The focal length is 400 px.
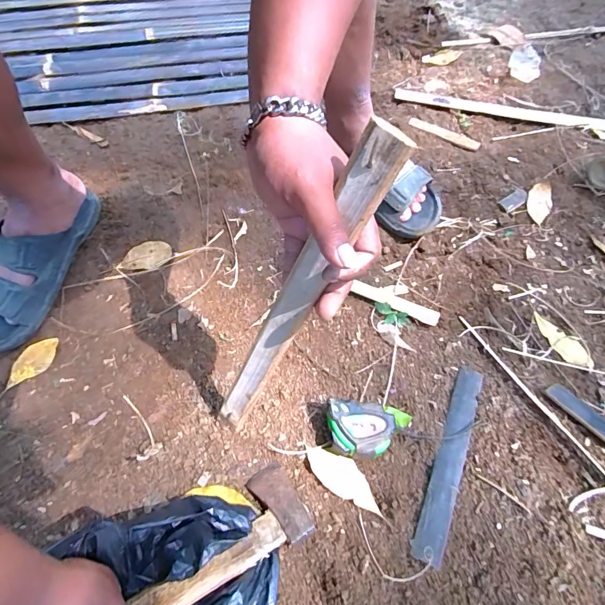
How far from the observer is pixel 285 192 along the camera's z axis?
261mm

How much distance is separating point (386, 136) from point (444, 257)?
0.467m

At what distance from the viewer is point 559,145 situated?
76.6 cm

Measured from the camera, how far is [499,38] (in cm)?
91.9

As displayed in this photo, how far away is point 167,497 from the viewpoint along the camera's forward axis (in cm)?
46.8

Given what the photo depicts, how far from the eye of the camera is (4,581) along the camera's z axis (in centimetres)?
24.0

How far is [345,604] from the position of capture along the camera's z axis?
39.9 cm

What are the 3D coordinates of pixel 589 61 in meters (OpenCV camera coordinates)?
(0.664, -0.557, 0.925)

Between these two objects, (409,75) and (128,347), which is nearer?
(128,347)

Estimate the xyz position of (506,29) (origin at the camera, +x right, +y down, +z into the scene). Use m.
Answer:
(0.474, -0.635, 0.929)

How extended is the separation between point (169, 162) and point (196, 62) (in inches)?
11.18

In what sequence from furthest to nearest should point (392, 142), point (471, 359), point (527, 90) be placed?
point (527, 90), point (471, 359), point (392, 142)

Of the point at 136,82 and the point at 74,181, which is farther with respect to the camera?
the point at 136,82

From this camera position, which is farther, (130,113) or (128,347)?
(130,113)

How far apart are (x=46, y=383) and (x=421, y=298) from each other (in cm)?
54.8

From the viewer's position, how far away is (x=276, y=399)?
532 mm

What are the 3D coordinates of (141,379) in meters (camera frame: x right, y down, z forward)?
(-0.223, 0.106, 0.553)

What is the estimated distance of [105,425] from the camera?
20.63 inches

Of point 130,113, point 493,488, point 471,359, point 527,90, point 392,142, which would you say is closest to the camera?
point 392,142

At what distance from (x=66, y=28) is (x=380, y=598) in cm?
118.1

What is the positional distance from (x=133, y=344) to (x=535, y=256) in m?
0.651

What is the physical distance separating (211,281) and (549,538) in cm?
53.6

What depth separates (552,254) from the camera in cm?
66.9
